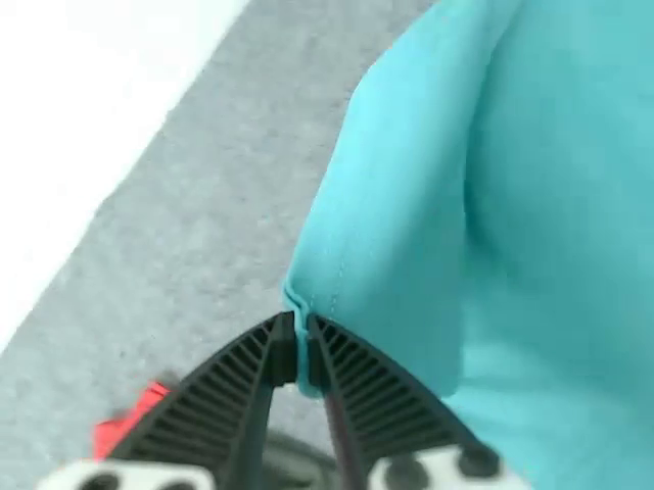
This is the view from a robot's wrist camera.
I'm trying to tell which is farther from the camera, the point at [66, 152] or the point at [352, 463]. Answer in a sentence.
Of the point at [66, 152] and the point at [352, 463], the camera is farther from the point at [66, 152].
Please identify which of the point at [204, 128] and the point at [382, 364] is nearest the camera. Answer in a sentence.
In the comparison between the point at [204, 128] and the point at [382, 364], the closer to the camera is the point at [382, 364].
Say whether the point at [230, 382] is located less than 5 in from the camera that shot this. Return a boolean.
true
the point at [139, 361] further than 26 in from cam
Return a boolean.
false
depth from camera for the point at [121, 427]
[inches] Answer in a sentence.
The distance from the camera to the point at [121, 427] is 13.6 in.
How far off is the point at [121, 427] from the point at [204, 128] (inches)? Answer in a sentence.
The point at [121, 427] lies at a distance from the point at [204, 128] of about 9.5 in.
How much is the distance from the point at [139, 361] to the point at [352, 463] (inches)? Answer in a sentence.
A string stretched from the point at [139, 361] to the point at [352, 463] would measure 12.9 in.
